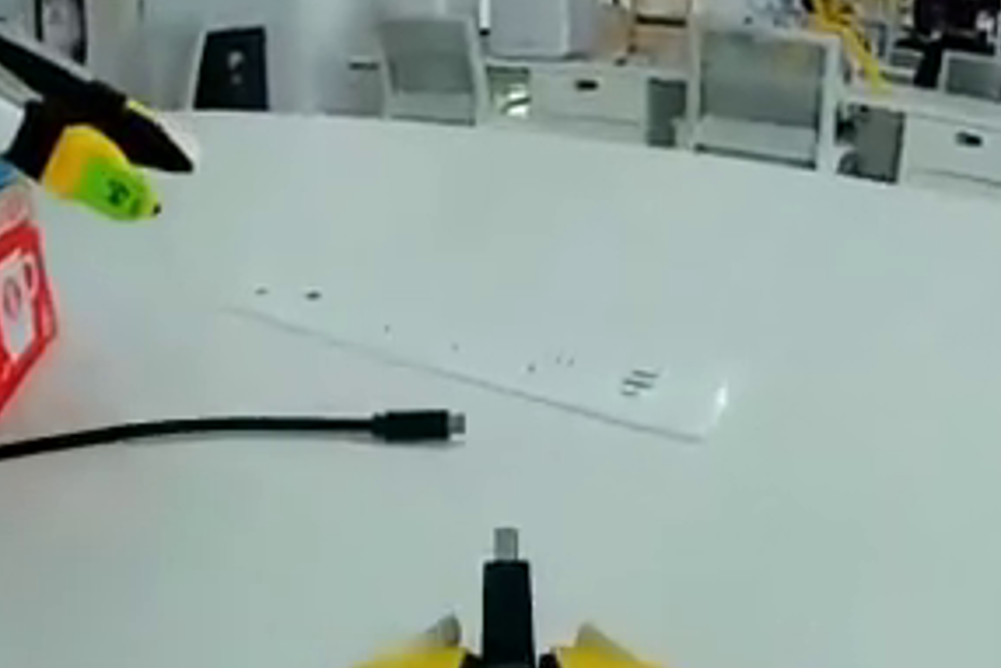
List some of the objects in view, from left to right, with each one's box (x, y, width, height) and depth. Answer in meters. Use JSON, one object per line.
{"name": "white office chair", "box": [119, 17, 87, 95], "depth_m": 1.507}
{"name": "white power strip", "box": [234, 283, 494, 158], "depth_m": 0.317}
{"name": "white office chair", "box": [378, 17, 112, 109], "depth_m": 2.491}
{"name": "white drawer cabinet", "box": [528, 63, 123, 77], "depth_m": 2.275}
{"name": "white office chair", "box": [686, 21, 158, 150], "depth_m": 2.009}

